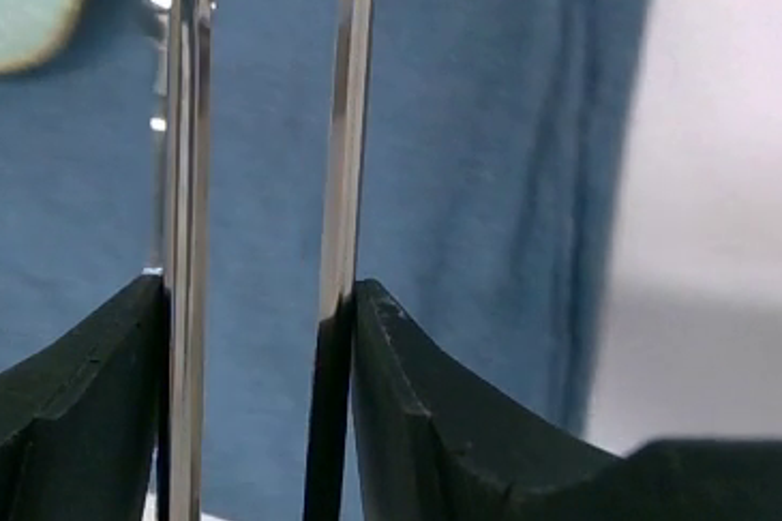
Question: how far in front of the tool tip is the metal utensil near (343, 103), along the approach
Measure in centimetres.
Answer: 10.0

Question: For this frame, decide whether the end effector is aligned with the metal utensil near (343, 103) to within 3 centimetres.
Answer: no

